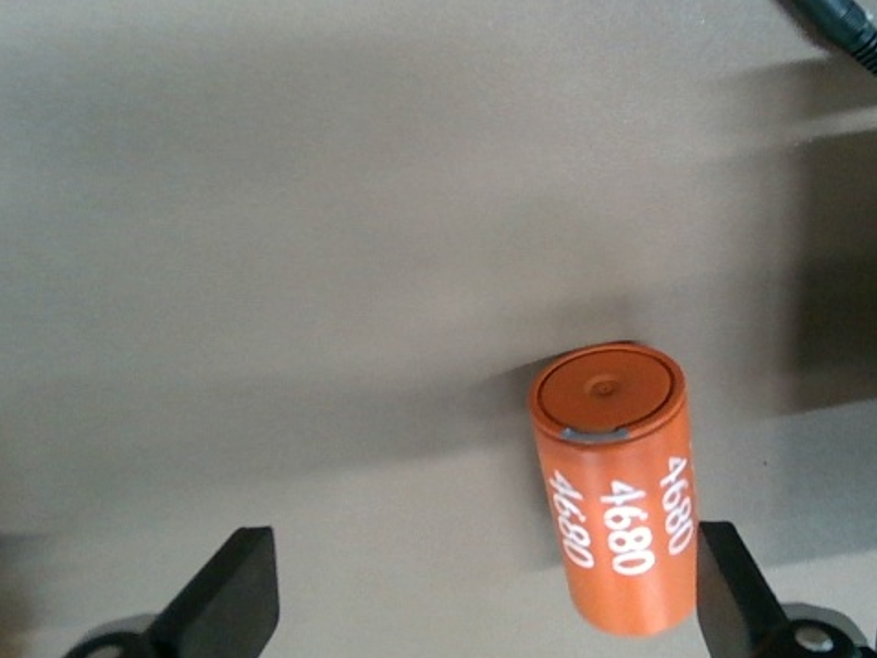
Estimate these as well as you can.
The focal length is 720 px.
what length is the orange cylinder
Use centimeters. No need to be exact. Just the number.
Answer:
9
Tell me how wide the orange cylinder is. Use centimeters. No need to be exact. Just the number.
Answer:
4
